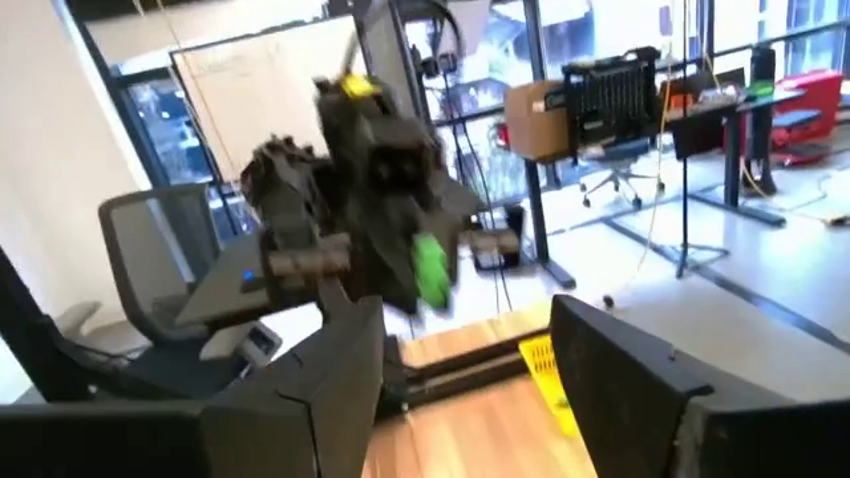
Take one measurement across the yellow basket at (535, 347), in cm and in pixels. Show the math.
Actual size ≈ 13.6 cm
Edge pixels: (533, 339), (561, 430)
Size in the image = √((561 - 533)² + (430 - 339)²) = 95 px
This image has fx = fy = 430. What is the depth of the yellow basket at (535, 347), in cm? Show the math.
Distance from the camera = focal length · actual size / size in the image = 430 · 13.6 / 95 = 61.6 cm
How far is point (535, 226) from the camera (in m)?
2.788
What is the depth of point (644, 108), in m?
2.142
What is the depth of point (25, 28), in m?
2.685
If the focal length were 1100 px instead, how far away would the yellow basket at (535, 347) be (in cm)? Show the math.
Distance from the camera = focal length · actual size / size in the image = 1100 · 13.6 / 95 = 157.5 cm
